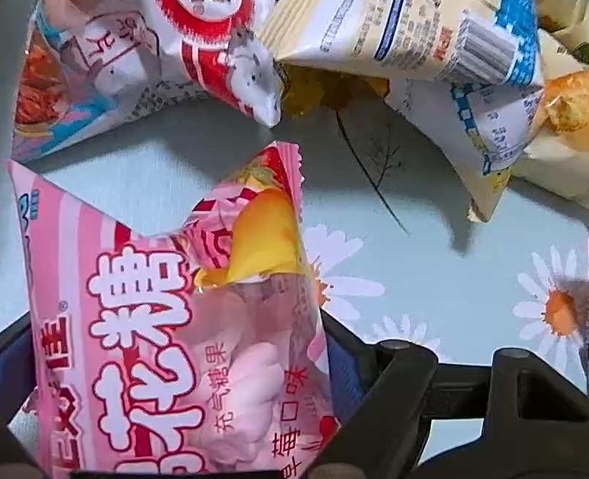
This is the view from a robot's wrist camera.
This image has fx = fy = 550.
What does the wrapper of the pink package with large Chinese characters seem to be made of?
Thin, shiny plastic

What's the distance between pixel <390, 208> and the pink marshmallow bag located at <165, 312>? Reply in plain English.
The estimated distance from the pink marshmallow bag located at <165, 312> to pixel <390, 208> is 14.0 cm.

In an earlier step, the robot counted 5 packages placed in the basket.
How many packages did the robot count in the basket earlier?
5 packages

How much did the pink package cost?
The photo doesn't show the price of the pink package, so I can't tell.

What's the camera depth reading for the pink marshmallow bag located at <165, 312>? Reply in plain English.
The camera depth at the pink marshmallow bag located at <165, 312> is 11.7 cm.

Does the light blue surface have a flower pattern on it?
Yes, the light blue surface has flowers on it.

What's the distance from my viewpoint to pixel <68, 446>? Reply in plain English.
Relative to the camera, pixel <68, 446> sits at a depth of 10.6 cm.

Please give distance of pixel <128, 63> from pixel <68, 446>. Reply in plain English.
Pixel <68, 446> lies at a distance from pixel <128, 63> of about 12.7 cm.

